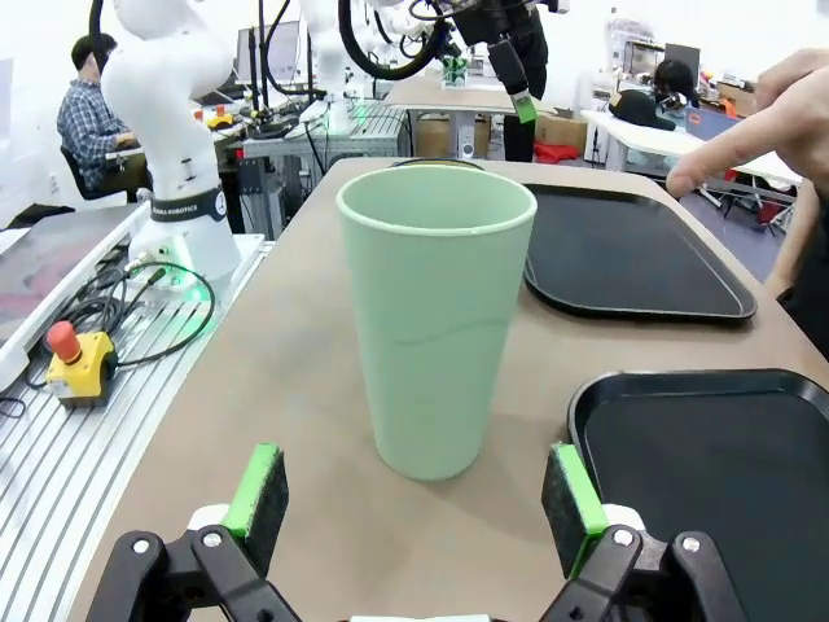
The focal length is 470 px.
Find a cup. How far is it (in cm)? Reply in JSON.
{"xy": [435, 236], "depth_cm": 16.5}
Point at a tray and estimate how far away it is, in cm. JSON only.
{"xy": [718, 454], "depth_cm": 26.5}
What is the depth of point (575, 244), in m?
0.524
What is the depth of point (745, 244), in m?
2.673
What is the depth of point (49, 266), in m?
0.675
